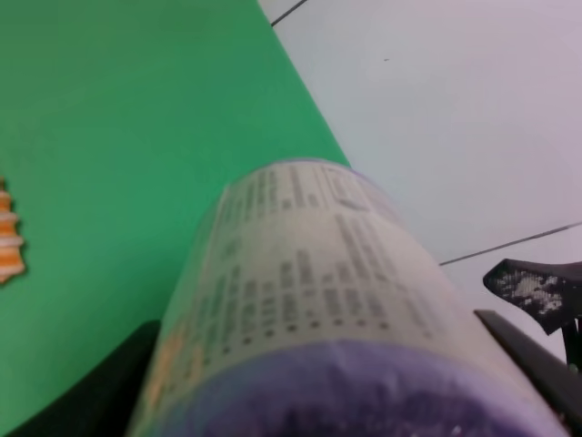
Prompt: Work out which of point column 214, row 77 and point column 59, row 354 is closer to the camera.
Response: point column 59, row 354

Prompt: Are the camera and point column 108, row 293 separated by more than 0.87 meters? (yes/no)
Response: no

Prompt: Between point column 102, row 160 and point column 536, row 155, which is at greater depth?
Response: point column 536, row 155

